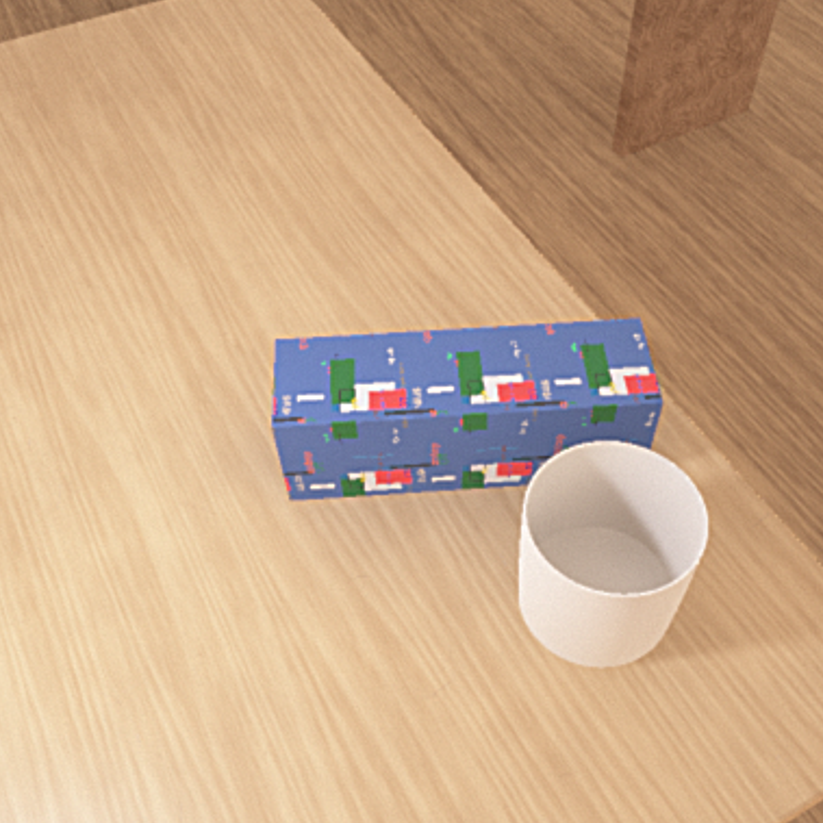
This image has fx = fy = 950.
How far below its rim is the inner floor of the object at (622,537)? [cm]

8.4

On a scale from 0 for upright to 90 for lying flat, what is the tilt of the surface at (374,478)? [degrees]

0

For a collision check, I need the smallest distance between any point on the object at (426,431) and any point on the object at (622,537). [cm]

3.5

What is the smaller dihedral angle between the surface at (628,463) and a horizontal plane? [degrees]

90

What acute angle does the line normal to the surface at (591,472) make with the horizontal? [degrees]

1

